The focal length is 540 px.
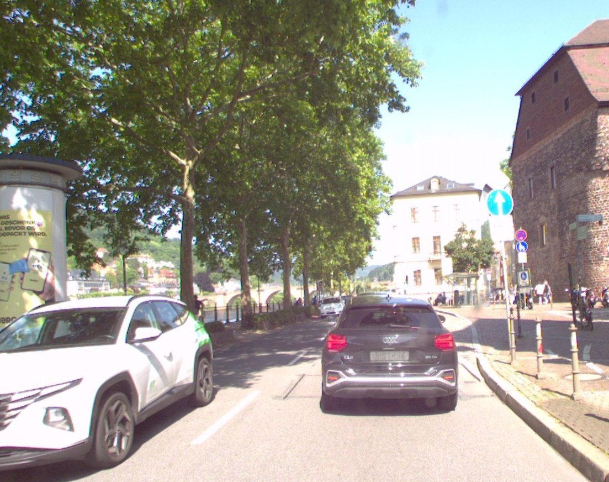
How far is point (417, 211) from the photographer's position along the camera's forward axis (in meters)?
68.5

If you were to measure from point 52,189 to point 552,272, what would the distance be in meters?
42.6

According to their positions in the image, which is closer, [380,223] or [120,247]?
[120,247]

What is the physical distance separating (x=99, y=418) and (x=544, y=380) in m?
5.67

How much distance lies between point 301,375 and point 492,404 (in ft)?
13.1

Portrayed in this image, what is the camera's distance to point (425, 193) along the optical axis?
67.7 meters

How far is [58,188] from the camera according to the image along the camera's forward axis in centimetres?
1129

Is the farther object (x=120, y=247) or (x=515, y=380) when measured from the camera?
(x=120, y=247)

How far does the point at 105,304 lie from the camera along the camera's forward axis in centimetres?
711

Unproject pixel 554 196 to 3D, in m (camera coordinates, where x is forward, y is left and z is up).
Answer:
(43.94, -21.51, 3.75)

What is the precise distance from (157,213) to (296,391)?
68.5 ft

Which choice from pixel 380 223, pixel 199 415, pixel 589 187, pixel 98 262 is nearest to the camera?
pixel 199 415

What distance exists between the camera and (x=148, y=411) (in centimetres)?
596

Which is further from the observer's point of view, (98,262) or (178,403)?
(98,262)

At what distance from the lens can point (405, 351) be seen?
6.29 m

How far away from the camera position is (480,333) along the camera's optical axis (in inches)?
650

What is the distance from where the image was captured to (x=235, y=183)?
23356 millimetres

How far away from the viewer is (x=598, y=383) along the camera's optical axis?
6.68 meters

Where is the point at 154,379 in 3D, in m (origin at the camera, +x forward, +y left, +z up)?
(6.19, 1.65, -1.56)

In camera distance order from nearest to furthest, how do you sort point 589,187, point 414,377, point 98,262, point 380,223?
point 414,377, point 98,262, point 589,187, point 380,223

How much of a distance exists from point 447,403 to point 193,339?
3636 millimetres

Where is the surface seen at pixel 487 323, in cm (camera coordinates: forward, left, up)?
(2023, -730, -320)

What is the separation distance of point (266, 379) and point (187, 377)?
271cm
